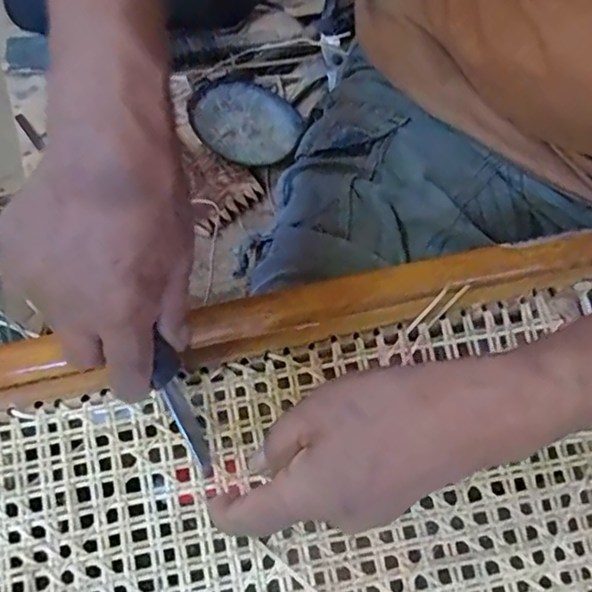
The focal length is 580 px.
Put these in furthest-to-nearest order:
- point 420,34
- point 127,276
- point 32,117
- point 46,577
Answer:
point 32,117
point 420,34
point 46,577
point 127,276

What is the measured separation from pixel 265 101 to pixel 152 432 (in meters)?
0.344

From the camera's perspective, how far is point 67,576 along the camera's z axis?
11.60 inches

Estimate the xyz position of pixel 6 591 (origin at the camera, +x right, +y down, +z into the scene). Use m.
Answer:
(-0.148, 0.151, 0.289)

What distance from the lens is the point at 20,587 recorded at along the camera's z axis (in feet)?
0.953

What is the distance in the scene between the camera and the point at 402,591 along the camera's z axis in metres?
0.310

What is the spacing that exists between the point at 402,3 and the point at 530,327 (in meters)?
0.231

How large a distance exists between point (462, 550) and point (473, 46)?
287 millimetres

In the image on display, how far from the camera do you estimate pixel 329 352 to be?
33.6 cm

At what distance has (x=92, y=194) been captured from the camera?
0.772 feet

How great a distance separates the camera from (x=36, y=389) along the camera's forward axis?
32.1 centimetres

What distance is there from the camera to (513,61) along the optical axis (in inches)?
13.06

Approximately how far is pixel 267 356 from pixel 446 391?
0.121m

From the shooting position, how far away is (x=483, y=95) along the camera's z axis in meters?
0.360

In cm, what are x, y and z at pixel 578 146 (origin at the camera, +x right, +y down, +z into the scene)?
(17.2, -9.1, 36.2)

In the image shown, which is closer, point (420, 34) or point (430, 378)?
point (430, 378)

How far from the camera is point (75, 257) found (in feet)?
0.776

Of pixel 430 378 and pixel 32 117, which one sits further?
pixel 32 117

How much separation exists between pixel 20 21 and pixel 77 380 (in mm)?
436

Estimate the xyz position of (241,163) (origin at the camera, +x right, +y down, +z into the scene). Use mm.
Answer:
(-48, -115, 506)

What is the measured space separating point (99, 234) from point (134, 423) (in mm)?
126

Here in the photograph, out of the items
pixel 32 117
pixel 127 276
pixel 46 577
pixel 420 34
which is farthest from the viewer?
pixel 32 117

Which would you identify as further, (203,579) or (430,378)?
(203,579)
